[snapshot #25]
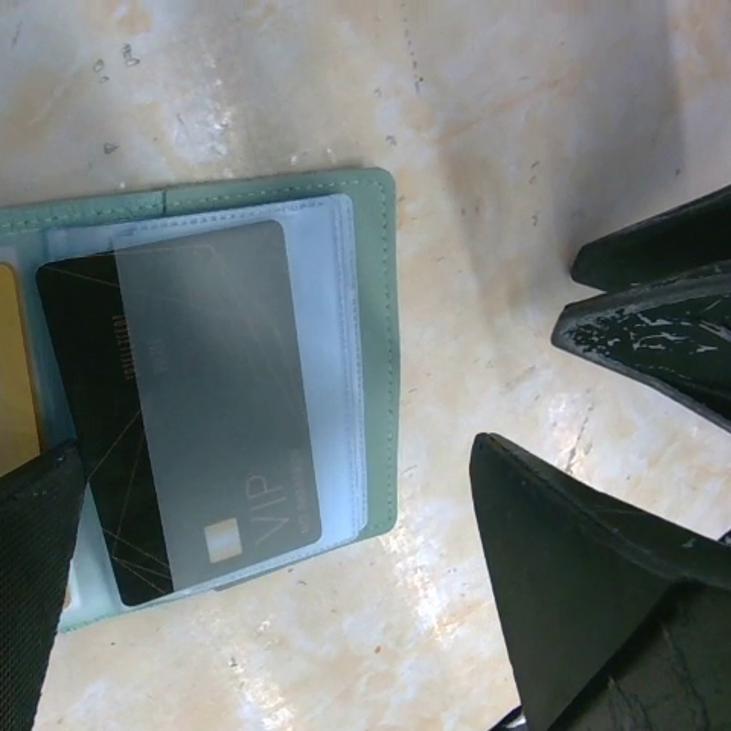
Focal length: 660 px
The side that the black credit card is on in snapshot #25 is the left.
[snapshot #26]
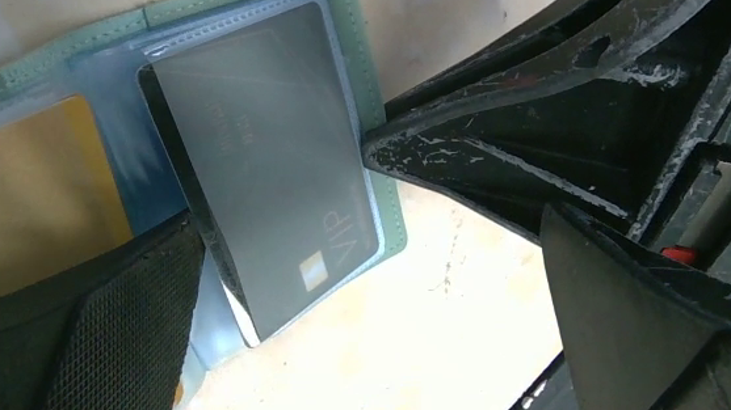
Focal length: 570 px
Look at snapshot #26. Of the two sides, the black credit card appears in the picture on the left.
